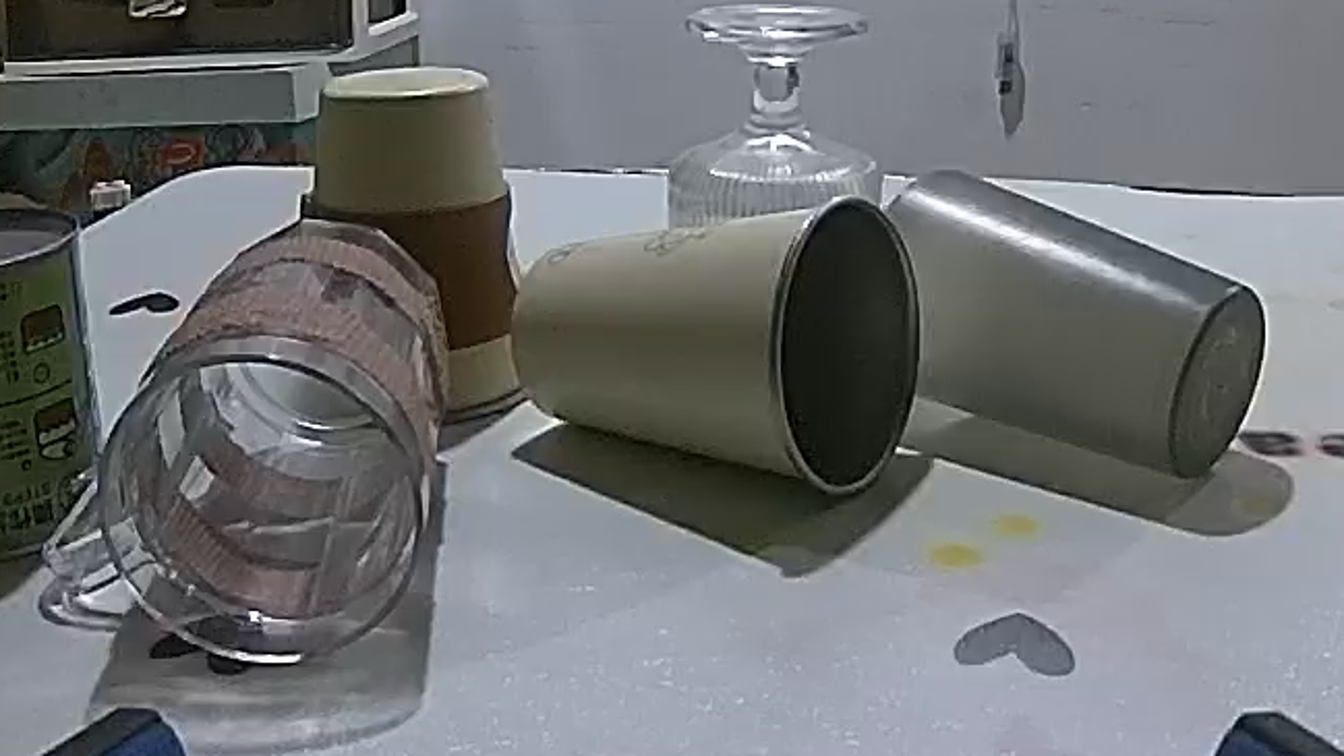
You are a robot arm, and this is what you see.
Question: Reading this image like a line of Arabic text, which would you reach first, the beige cup seen at (765, 342) or the grey metal cup seen at (1065, 324)?
Answer: the grey metal cup

Question: If I push the grey metal cup seen at (1065, 324) from its right side, will it move away from the centre or toward the centre of the photo?
Answer: toward the centre

